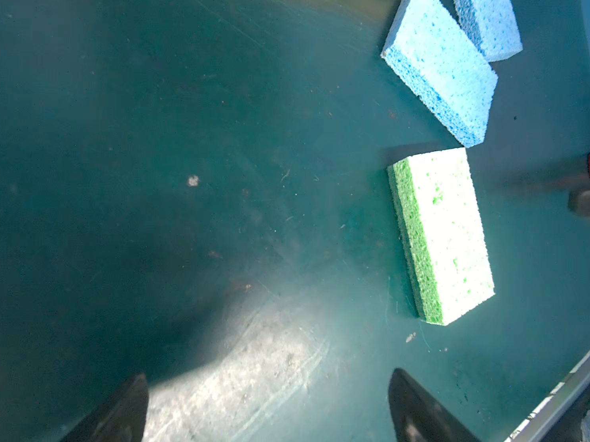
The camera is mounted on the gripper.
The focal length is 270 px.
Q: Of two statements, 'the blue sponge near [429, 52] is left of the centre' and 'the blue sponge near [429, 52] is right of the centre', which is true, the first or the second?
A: the second
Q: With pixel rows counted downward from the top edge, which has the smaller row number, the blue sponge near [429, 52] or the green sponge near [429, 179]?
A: the blue sponge
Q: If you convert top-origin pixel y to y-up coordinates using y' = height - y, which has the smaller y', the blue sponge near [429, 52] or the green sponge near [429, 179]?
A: the green sponge
